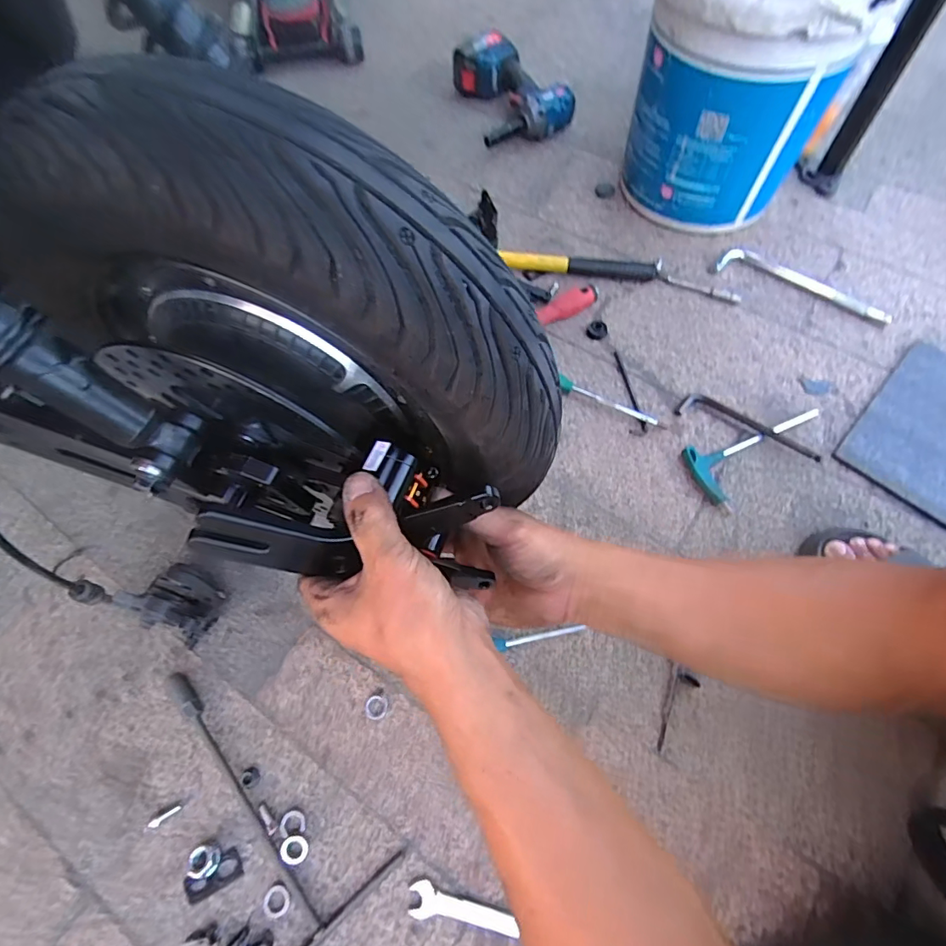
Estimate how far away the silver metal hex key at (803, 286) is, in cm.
75.9
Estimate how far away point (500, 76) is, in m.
0.90
